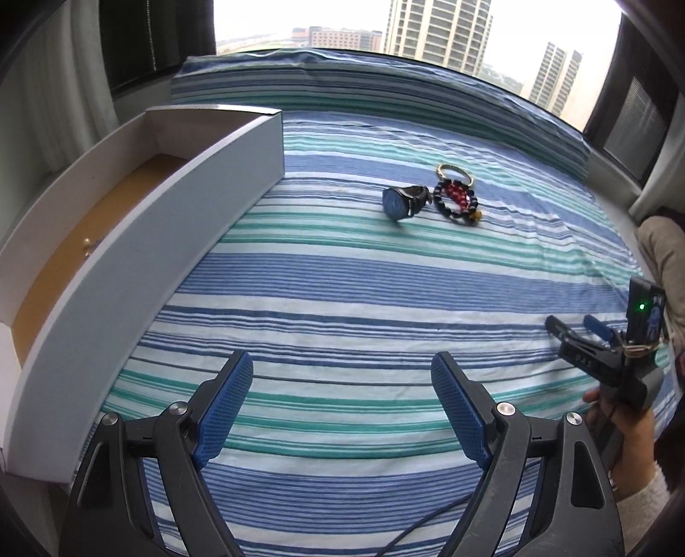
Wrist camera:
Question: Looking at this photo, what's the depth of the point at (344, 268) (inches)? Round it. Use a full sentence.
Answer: The z-distance from the camera to the point at (344, 268) is 10 inches.

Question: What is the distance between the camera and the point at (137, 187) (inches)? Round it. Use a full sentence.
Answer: Relative to the camera, the point at (137, 187) sits at a depth of 13 inches.

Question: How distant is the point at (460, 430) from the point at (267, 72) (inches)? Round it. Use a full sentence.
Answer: The segment joining the point at (267, 72) and the point at (460, 430) has a length of 26 inches.

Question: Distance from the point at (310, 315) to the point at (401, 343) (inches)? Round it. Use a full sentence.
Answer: Going straight from the point at (401, 343) to the point at (310, 315) covers 3 inches.

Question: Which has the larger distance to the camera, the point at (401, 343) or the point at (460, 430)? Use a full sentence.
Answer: Between the point at (401, 343) and the point at (460, 430), the more distant from the lens is the point at (401, 343).

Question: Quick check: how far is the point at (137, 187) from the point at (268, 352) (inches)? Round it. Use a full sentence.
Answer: The Euclidean distance from the point at (137, 187) to the point at (268, 352) measures 14 inches.

